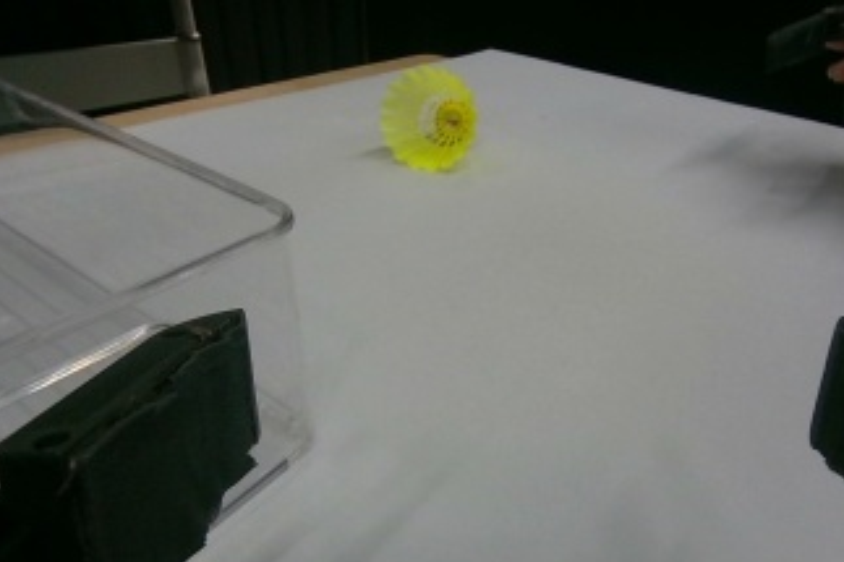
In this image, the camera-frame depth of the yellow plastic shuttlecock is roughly 14 inches.
